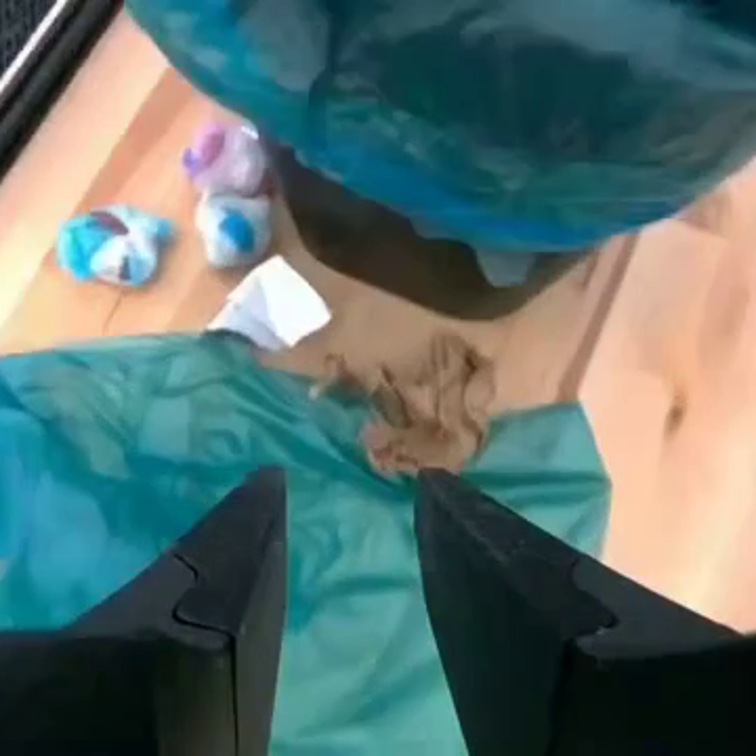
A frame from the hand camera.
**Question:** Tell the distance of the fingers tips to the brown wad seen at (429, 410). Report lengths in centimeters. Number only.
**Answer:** 23.9

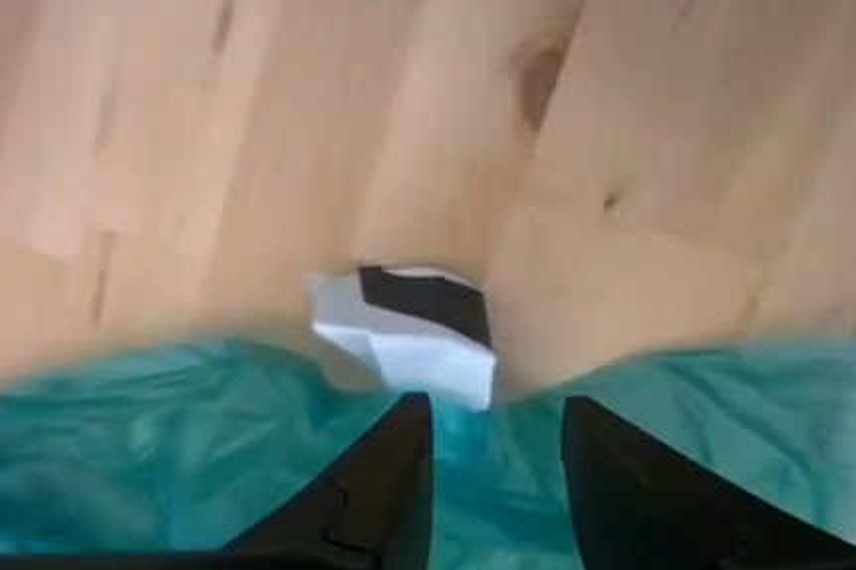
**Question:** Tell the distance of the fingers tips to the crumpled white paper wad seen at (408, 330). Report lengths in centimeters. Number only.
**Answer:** 7.3

